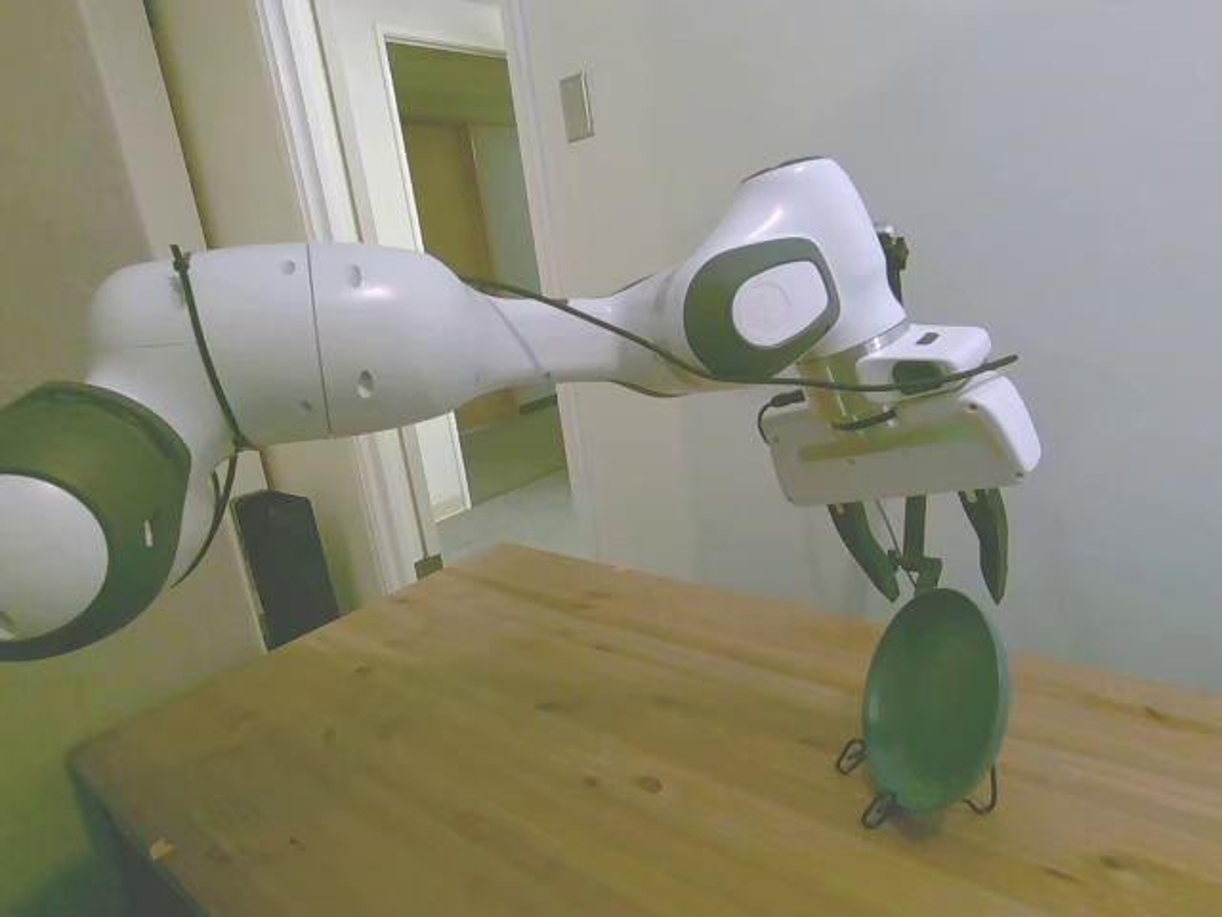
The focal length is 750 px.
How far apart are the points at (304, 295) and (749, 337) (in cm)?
25.4
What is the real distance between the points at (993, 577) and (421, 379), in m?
0.424
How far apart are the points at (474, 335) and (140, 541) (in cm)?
20.2
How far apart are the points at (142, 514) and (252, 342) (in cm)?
9.6
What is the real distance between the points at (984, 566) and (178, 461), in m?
0.516
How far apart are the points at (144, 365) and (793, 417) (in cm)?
43.8
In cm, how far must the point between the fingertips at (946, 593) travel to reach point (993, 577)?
5.2
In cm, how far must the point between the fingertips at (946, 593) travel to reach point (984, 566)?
5.4
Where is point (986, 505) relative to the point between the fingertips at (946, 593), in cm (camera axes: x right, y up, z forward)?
-0.2, 7.3, -6.8
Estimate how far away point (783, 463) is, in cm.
61.7
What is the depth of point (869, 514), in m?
0.608
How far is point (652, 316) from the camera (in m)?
0.508
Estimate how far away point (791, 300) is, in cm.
46.7
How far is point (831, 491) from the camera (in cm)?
59.7
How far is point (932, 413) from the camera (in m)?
0.510
